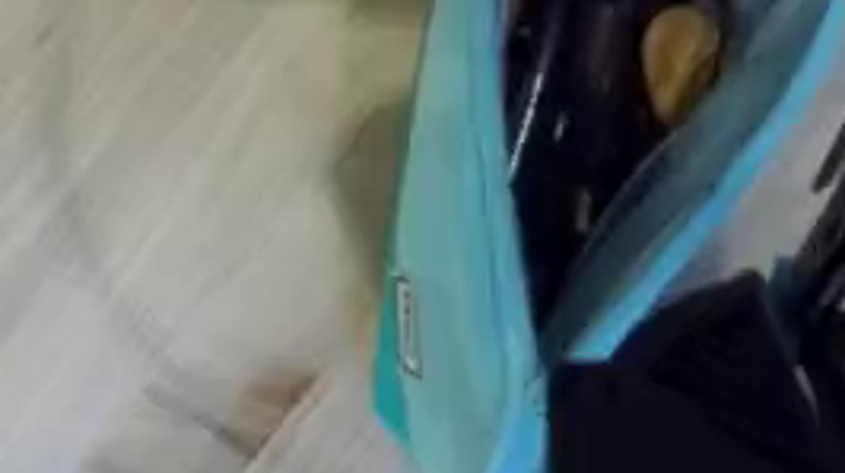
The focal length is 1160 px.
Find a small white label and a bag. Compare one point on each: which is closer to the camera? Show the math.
Small white label: pixel (405, 290), depth ≈ 37.3 cm
Bag: pixel (468, 353), depth ≈ 33.7 cm
Compare the depths: 33.7 < 37.3
Answer: bag
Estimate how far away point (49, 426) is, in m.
0.402
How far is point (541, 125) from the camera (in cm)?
37.4
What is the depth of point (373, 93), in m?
0.403
